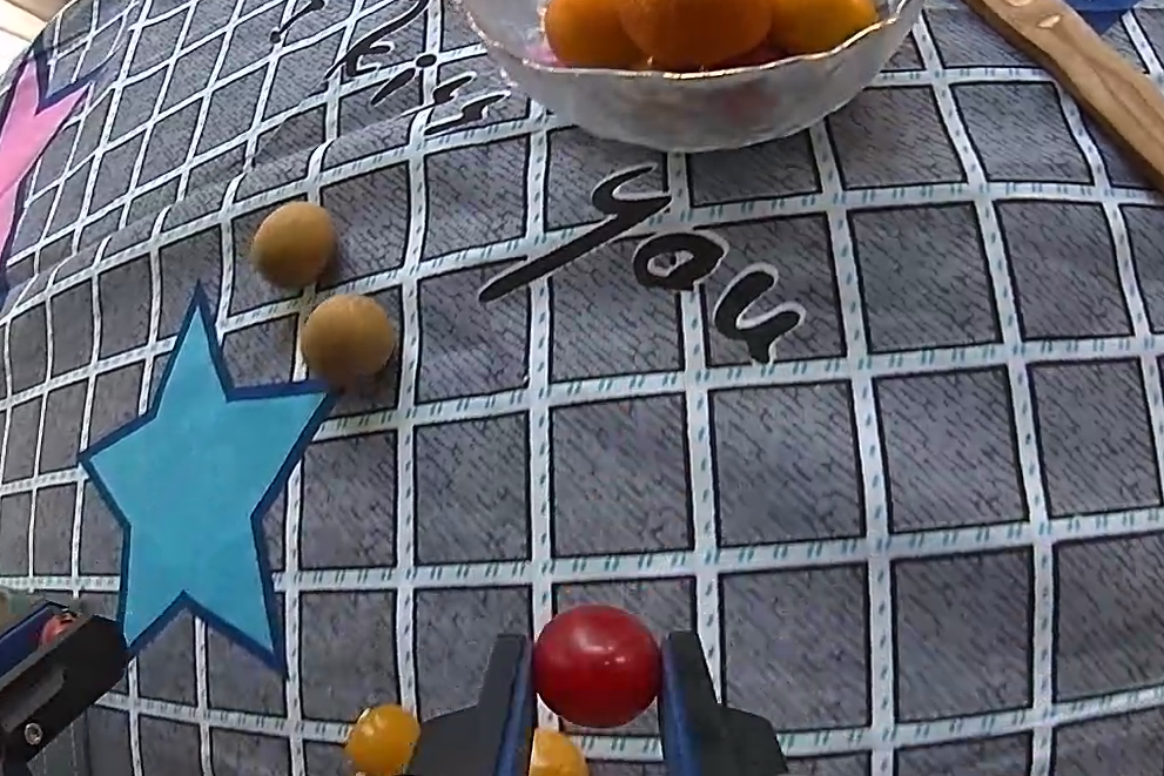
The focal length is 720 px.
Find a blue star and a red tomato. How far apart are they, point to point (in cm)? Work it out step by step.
Blue star: pixel (195, 472), depth ≈ 21.6 cm
Red tomato: pixel (593, 658), depth ≈ 10.9 cm
Difference across the image ≈ 13.6 cm
Depth difference = 21.6 − 10.9 = 10.7 cm
Total distance = √(difference across the image² + depth difference²) = √(13.6² + 10.7²) = 17.3 cm
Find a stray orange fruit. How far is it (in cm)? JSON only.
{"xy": [698, 11], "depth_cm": 13.7}
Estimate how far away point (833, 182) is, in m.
0.168
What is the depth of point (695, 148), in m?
0.169
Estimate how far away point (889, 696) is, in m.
0.149
